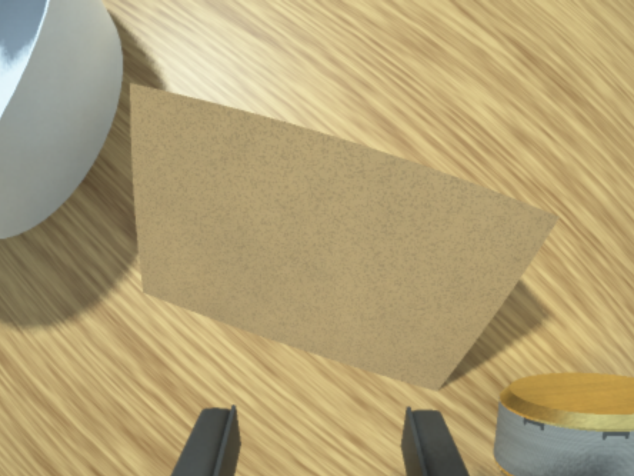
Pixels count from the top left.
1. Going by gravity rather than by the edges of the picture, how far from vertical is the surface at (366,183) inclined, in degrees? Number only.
46
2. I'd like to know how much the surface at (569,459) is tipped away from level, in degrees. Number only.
42
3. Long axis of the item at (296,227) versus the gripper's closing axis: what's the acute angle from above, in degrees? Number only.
18
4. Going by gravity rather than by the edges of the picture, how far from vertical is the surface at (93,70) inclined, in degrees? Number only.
4
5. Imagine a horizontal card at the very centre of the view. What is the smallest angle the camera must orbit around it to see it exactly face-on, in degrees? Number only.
5
